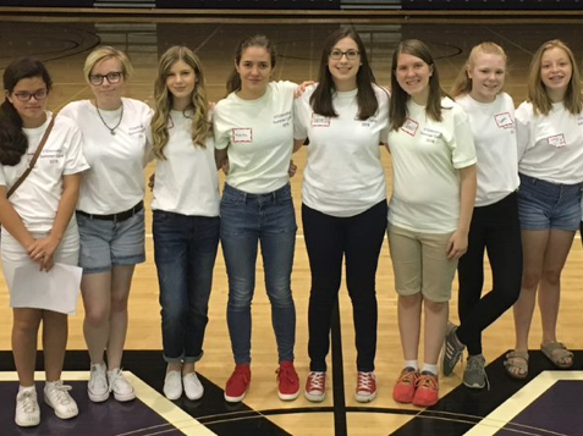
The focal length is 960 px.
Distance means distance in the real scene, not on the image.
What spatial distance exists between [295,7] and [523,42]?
4.25m

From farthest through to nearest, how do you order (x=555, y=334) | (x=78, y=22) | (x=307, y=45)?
(x=78, y=22) > (x=307, y=45) > (x=555, y=334)

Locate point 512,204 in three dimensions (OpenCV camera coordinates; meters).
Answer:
(0.91, -0.06, 3.95)

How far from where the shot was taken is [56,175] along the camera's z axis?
12.1 ft

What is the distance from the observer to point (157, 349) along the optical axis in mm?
4666

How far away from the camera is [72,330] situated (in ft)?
16.2

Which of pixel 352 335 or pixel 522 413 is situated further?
pixel 352 335

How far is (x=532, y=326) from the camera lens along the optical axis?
16.1 feet

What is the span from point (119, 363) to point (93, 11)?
1288cm

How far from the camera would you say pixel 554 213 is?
13.4 ft

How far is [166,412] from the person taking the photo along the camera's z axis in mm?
4074

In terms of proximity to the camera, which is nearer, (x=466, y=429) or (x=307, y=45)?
(x=466, y=429)

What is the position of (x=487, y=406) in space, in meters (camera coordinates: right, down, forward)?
(0.83, 0.80, 4.09)

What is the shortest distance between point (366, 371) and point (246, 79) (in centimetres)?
135

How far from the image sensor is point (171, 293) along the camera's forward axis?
3.98 meters

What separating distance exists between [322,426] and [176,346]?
2.32 feet

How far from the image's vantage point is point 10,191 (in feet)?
12.1

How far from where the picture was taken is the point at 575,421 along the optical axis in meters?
3.95

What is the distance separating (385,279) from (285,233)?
1.76 metres

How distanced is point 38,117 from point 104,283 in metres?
0.72

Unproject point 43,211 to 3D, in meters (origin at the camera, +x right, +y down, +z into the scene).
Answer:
(-0.94, -0.03, 3.69)

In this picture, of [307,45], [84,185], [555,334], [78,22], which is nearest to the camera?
[84,185]
